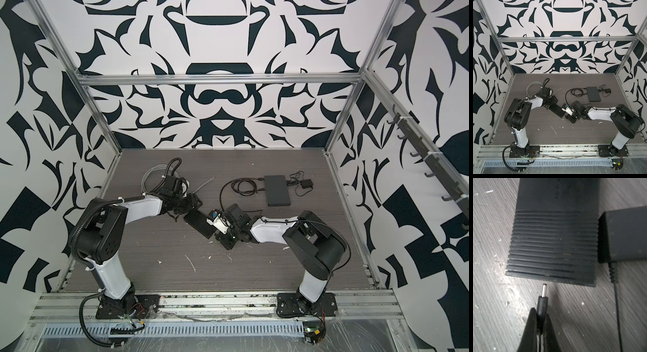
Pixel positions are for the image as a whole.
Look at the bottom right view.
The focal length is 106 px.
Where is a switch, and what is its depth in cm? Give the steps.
Pixel: (554, 245)
Opposite edges: (514, 220), (598, 225)
Size in pixels = sqrt((598 - 514)^2 + (225 - 220)^2) = 84 px
Real size: about 6.8 cm
Distance = focal length * real size / size in pixels = 106 * 6.8 / 84 = 8.6 cm
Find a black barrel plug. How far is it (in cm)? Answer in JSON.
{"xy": [542, 302], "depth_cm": 8.2}
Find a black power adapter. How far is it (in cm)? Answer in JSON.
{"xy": [645, 232], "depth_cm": 7.1}
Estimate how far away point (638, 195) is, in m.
0.10
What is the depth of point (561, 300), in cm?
9.7
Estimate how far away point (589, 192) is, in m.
0.08
